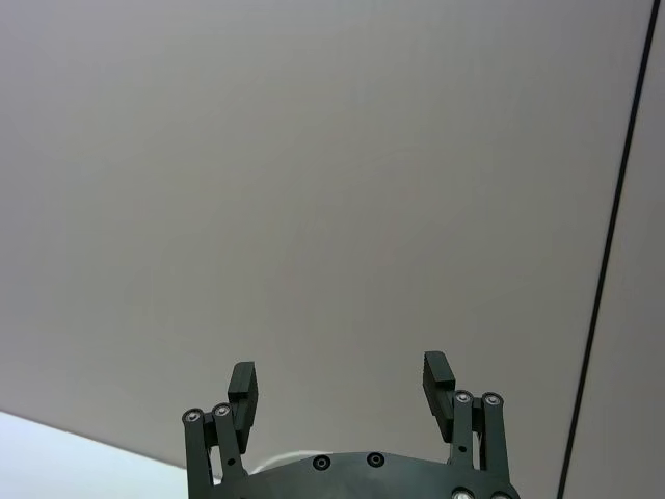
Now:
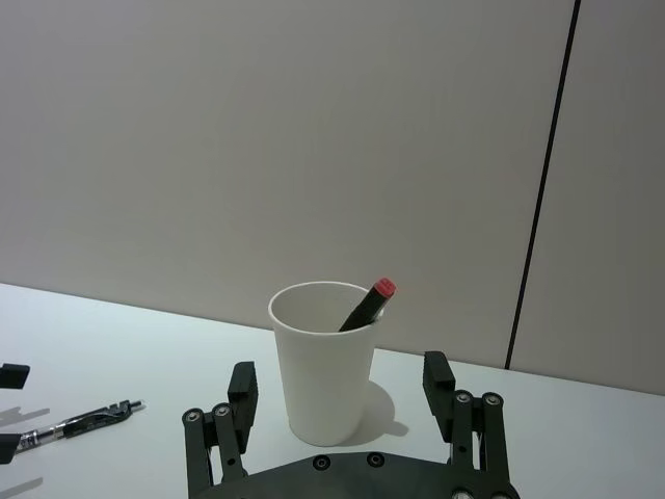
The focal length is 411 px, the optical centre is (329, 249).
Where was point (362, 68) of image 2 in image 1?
[388, 198]
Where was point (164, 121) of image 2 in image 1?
[155, 228]
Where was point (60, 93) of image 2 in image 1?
[47, 184]
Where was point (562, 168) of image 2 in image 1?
[628, 340]
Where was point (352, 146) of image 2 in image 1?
[369, 283]
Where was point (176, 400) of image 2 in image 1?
out of view
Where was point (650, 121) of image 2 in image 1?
out of view
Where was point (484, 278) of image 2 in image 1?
[524, 464]
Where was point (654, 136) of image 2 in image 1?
out of view
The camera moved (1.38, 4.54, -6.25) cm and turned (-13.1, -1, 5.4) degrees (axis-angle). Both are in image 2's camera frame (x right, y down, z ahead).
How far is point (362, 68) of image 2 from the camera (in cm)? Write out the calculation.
In image 1: (388, 198)
Lens distortion: small
Corrected for the turn = (388, 198) rotated by (13.1, 1, -5.4) degrees = (389, 92)
Disparity in x = 389 - 362 = 27 px
Pixels from centre = 389 - 329 = 60 px
Depth = (focal length * move right - pixels from centre * move ahead) / disparity = (411 * 1.38 - 60 * (-6.25)) / 27 = (567.18 - (-375)) / 27 = 942.18 / 27 = 34.9 cm
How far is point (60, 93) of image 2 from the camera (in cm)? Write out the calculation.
In image 1: (47, 184)
Lens distortion: small
Corrected for the turn = (47, 184) rotated by (13.1, 1, -5.4) degrees = (32, 113)
Disparity in x = 32 - 60 = -28 px
Pixels from centre = 32 - 329 = -297 px
Depth = (focal length * move right - pixels from centre * move ahead) / disparity = (411 * 1.38 - (-297) * (-6.25)) / (-28) = (567.18 - 1856.25) / (-28) = -1289.07 / (-28) = 46.0 cm
